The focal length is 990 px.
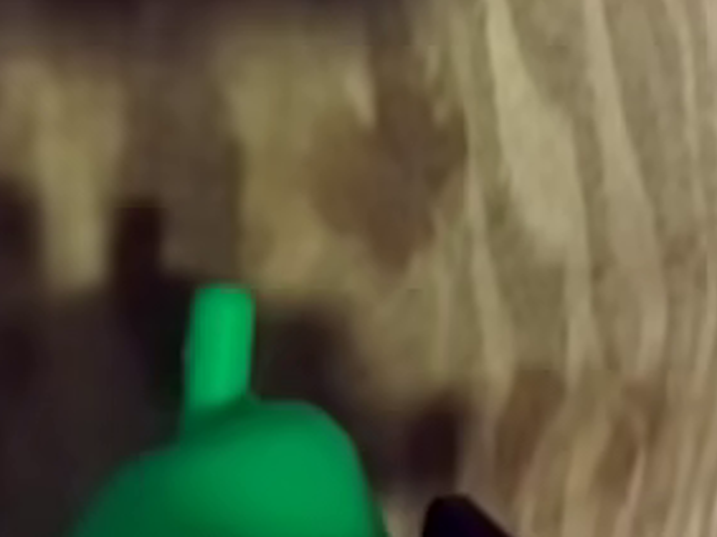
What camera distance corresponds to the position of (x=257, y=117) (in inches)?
6.85

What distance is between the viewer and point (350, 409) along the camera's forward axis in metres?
0.193

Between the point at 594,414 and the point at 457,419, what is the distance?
0.031 m

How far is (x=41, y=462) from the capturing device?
0.187 meters

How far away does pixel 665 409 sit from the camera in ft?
0.677

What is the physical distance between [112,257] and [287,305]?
1.34 inches

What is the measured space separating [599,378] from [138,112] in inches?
4.24

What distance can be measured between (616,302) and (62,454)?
116 millimetres

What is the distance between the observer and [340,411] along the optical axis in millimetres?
193

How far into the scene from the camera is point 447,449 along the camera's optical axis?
0.654ft

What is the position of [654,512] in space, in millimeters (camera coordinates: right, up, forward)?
(69, -56, 214)

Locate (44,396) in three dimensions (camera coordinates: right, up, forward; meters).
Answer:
(-0.060, -0.025, 0.183)

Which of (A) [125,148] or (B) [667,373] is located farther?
(B) [667,373]

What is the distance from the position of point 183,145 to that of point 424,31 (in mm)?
48

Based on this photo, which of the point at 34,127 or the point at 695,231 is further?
the point at 695,231

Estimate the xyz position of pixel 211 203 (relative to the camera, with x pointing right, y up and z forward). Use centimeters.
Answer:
(-2.7, 1.2, 17.8)

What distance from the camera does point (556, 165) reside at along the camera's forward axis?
0.186m

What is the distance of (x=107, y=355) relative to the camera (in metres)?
0.183

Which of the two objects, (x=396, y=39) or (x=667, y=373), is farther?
(x=667, y=373)

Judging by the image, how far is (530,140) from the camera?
184 millimetres

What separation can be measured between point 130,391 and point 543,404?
8.4cm
